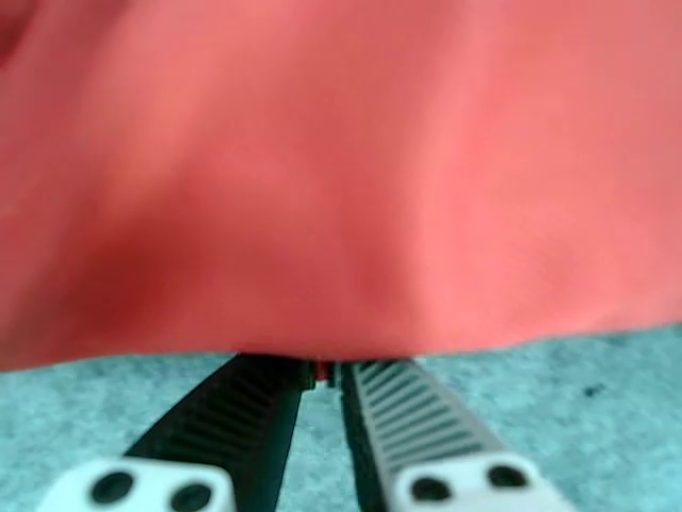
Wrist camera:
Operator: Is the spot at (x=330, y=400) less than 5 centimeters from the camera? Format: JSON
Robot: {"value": false}
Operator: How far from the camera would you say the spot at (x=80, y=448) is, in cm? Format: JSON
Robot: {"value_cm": 13.0}
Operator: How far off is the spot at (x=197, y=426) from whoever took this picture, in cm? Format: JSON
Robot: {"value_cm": 8.6}
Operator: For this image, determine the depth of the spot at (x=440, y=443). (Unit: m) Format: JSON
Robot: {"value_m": 0.082}
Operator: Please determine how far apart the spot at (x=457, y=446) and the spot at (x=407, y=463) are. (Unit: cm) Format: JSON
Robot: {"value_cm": 0.9}
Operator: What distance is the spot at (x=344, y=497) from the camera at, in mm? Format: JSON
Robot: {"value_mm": 136}
